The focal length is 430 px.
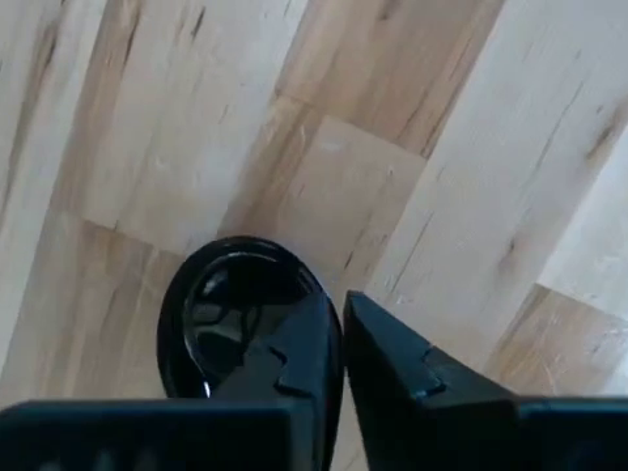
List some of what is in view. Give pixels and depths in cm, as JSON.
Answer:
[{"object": "small glossy black rounded dish", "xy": [232, 308], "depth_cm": 11.2}]

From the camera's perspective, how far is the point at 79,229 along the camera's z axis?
112mm

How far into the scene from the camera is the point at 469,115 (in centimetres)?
11.1

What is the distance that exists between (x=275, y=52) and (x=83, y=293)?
0.276 feet

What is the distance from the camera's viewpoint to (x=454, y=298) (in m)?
0.124

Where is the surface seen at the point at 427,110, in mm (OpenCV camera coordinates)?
(29, -32, 110)

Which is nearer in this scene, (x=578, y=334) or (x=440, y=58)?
(x=440, y=58)

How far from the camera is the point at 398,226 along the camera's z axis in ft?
0.386

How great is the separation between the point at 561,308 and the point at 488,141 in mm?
55

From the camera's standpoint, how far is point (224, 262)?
11.2 centimetres

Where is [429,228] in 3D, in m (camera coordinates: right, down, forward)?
(0.032, -0.002, 0.118)

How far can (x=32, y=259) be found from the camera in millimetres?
113

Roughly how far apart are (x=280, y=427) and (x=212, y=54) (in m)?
0.095

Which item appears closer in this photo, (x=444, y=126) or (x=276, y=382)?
(x=276, y=382)

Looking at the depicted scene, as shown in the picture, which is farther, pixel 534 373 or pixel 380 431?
pixel 534 373

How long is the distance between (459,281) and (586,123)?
0.053 m

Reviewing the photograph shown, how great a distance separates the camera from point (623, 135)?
11.5 cm

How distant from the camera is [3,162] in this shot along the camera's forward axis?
4.19 inches
